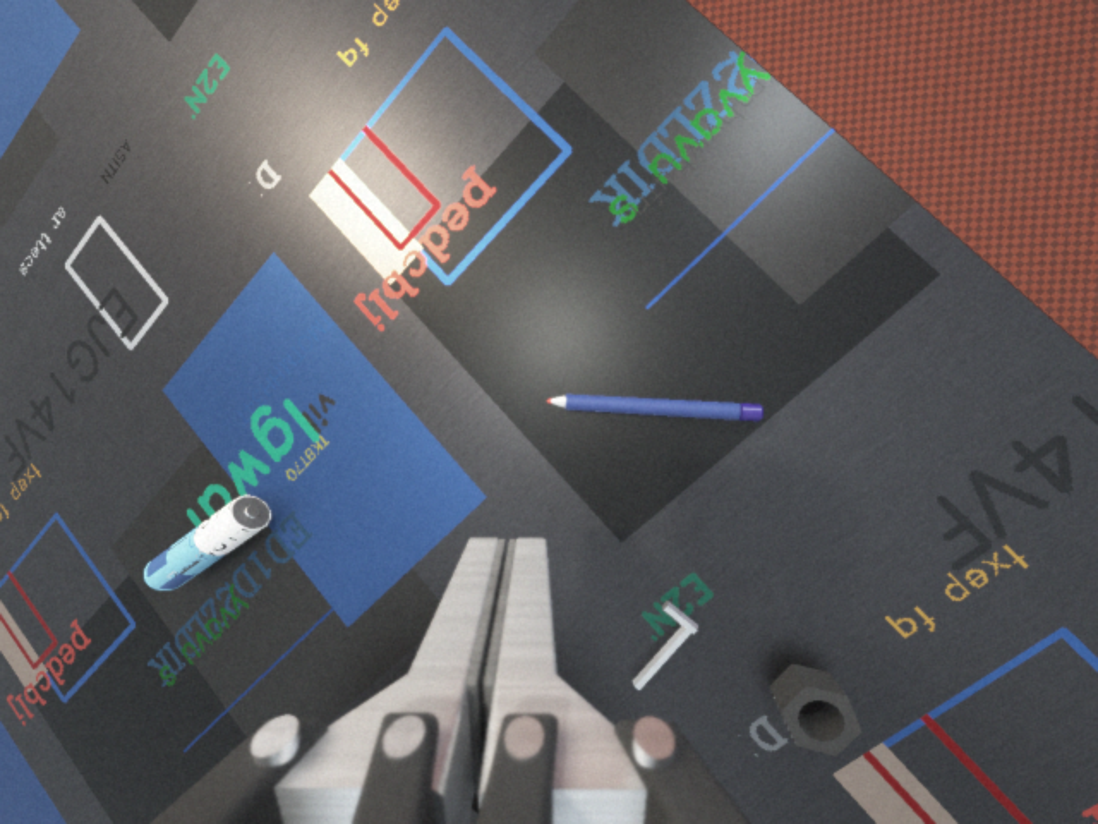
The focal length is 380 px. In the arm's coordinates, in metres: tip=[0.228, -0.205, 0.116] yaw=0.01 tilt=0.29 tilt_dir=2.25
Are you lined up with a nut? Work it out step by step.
Nut: at (822, 723)
Where the gripper would land: (565, 489)
Gap right in the image ≈ 0.112 m
Gap up in the image ≈ -0.093 m
Image right, in the arm's axes = (cos(yaw), sin(yaw)) = (cos(0.01), sin(0.01)) = (1.000, 0.010)
Image up, in the arm's axes = (-sin(yaw), cos(yaw)) = (-0.010, 1.000)
Move = gap right × image right + gap up × image up = 0.112 × (1.000, 0.010) + (-0.093) × (-0.010, 1.000) = (0.113, -0.092) m
Target = tip + move = (0.228, -0.205) + (0.113, -0.092) = (0.341, -0.297) m
Distance to move = √(0.113² + (-0.092)²) = 0.146 m
Lined up (within 0.02 m)? 0.146 ≥ 0.02, so no
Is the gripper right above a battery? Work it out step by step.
Battery: at (208, 543)
Where the gripper would land: (565, 489)
Gap right in the image ≈ -0.185 m
Gap up in the image ≈ -0.033 m
Image right, in the arm's axes = (cos(yaw), sin(yaw)) = (cos(0.01), sin(0.01)) = (1.000, 0.010)
Image up, in the arm's axes = (-sin(yaw), cos(yaw)) = (-0.010, 1.000)
Move = gap right × image right + gap up × image up = -0.185 × (1.000, 0.010) + (-0.033) × (-0.010, 1.000) = (-0.185, -0.035) m
Target = tip + move = (0.228, -0.205) + (-0.185, -0.035) = (0.043, -0.240) m
Distance to move = √((-0.185)² + (-0.035)²) = 0.188 m
Lined up (within 0.02 m)? 0.188 ≥ 0.02, so no
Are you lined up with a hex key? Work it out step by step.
Hex key: at (669, 646)
Where the gripper would land: (565, 489)
Gap right in the image ≈ 0.049 m
Gap up in the image ≈ -0.068 m
Image right, in the arm's axes = (cos(yaw), sin(yaw)) = (cos(0.01), sin(0.01)) = (1.000, 0.010)
Image up, in the arm's axes = (-sin(yaw), cos(yaw)) = (-0.010, 1.000)
Move = gap right × image right + gap up × image up = 0.049 × (1.000, 0.010) + (-0.068) × (-0.010, 1.000) = (0.050, -0.068) m
Target = tip + move = (0.228, -0.205) + (0.050, -0.068) = (0.278, -0.273) m
Distance to move = √(0.050² + (-0.068)²) = 0.084 m
Lined up (within 0.02 m)? 0.084 ≥ 0.02, so no
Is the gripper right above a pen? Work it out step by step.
Pen: at (661, 407)
Where the gripper would land: (565, 489)
Gap right in the image ≈ 0.043 m
Gap up in the image ≈ 0.040 m
Image right, in the arm's axes = (cos(yaw), sin(yaw)) = (cos(0.01), sin(0.01)) = (1.000, 0.010)
Image up, in the arm's axes = (-sin(yaw), cos(yaw)) = (-0.010, 1.000)
Move = gap right × image right + gap up × image up = 0.043 × (1.000, 0.010) + 0.040 × (-0.010, 1.000) = (0.043, 0.040) m
Target = tip + move = (0.228, -0.205) + (0.043, 0.040) = (0.271, -0.165) m
Distance to move = √(0.043² + 0.040²) = 0.059 m
Lined up (within 0.02 m)? 0.059 ≥ 0.02, so no
